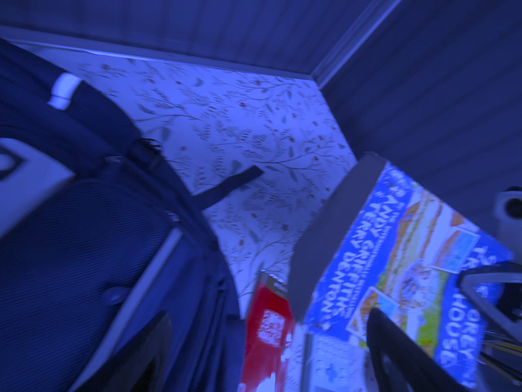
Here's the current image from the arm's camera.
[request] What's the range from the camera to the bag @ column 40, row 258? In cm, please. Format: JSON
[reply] {"estimate_cm": 18.8}
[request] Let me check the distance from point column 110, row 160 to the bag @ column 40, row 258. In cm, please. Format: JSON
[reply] {"estimate_cm": 10.5}
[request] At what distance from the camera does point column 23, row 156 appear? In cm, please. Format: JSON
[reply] {"estimate_cm": 20.6}
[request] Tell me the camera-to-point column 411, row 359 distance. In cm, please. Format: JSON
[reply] {"estimate_cm": 6.3}
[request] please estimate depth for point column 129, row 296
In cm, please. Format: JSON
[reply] {"estimate_cm": 20.5}
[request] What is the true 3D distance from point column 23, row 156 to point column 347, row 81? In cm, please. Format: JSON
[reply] {"estimate_cm": 71.2}
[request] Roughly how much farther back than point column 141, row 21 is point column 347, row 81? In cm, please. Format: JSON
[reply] {"estimate_cm": 28.6}
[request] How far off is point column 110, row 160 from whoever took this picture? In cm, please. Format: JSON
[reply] {"estimate_cm": 24.5}
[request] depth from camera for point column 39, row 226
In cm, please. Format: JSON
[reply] {"estimate_cm": 19.6}
